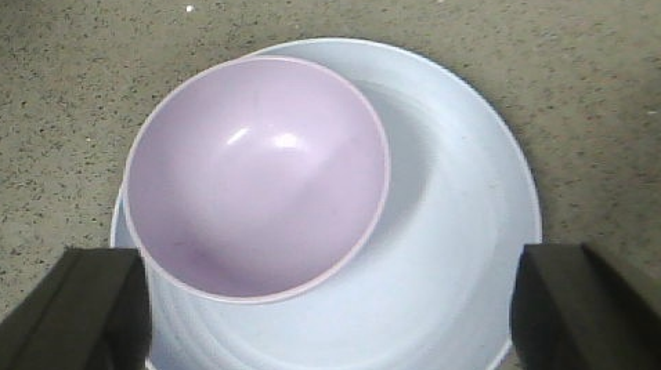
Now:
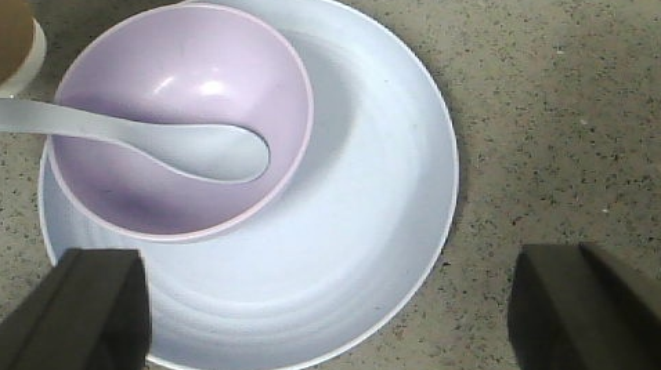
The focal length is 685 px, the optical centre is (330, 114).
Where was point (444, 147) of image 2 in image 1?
[525, 213]
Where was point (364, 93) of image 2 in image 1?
[440, 149]
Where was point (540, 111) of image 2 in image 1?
[628, 175]
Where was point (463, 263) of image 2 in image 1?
hidden
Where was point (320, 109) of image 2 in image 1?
[393, 165]
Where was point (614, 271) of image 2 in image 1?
on the gripper
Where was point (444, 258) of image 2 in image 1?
hidden
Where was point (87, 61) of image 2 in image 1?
[164, 111]
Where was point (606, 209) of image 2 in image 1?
out of view
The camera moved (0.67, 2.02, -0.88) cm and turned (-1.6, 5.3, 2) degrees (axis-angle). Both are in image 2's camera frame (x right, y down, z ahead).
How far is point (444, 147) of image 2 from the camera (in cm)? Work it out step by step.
Same point in image 1: (525, 213)
Lens distortion: small
Corrected for the turn = (525, 213) rotated by (1.6, -5.3, -2) degrees = (460, 186)
Shift in y = 186 - 147 = 39 px
Pixels from centre = 186 - 114 = 72 px
Depth = (focal length * move down - pixels from centre * move ahead) / shift = (685 * 2.02 - 72 * (-0.88)) / 39 = (1383.7 - (-63.36)) / 39 = 1447.06 / 39 = 37.1 cm
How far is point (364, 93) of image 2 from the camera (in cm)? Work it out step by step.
Same point in image 1: (440, 149)
Lens distortion: small
Corrected for the turn = (440, 149) rotated by (1.6, -5.3, -2) degrees = (377, 127)
Shift in y = 127 - 93 = 34 px
Pixels from centre = 127 - 114 = 13 px
Depth = (focal length * move down - pixels from centre * move ahead) / shift = (685 * 2.02 - 13 * (-0.88)) / 34 = (1383.7 - (-11.44)) / 34 = 1395.14 / 34 = 41.0 cm
